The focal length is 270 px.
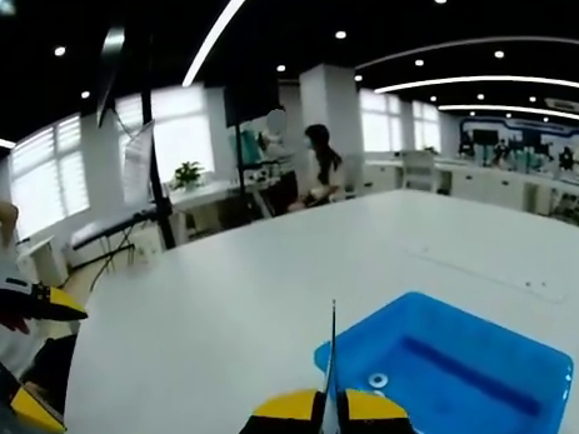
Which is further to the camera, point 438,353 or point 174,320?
point 174,320

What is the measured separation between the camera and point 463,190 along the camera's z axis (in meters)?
2.213

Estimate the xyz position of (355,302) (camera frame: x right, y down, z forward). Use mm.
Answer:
(81, 105, 307)

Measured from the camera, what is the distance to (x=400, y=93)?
5.266 meters

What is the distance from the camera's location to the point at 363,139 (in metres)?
4.480

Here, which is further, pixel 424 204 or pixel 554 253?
pixel 424 204

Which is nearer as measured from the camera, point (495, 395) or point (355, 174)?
point (495, 395)

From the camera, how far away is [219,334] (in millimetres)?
280

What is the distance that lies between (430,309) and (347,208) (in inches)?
24.67

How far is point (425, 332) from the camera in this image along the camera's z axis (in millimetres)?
200

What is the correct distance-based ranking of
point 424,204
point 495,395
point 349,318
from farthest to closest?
point 424,204, point 349,318, point 495,395

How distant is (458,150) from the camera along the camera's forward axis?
195.09 inches

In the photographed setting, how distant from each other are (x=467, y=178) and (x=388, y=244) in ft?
7.613

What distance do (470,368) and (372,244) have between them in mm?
343

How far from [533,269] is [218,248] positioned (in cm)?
64.2

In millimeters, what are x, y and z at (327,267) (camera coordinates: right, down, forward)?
(60, 80, 417)

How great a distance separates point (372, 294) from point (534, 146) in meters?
5.665

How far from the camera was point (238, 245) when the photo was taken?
23.36 inches

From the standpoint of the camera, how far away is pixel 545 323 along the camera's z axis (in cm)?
17.7

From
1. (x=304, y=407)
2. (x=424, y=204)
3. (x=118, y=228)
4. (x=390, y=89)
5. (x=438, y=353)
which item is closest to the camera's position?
(x=304, y=407)

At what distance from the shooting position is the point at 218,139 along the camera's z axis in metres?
4.315

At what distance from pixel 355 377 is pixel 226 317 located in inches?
7.45

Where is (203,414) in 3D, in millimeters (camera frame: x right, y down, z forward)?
(-80, 158, 168)
